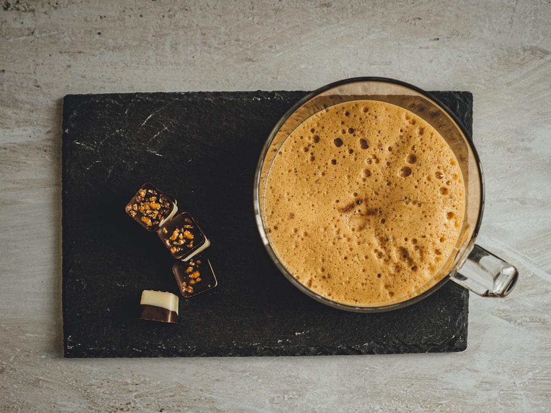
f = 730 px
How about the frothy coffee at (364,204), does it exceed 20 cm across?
No.
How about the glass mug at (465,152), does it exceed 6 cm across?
Yes.
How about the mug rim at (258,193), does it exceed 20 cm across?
No.
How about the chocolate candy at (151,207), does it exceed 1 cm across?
Yes.
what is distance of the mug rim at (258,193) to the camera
32.6 cm.
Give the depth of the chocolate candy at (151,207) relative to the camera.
35.6 cm.
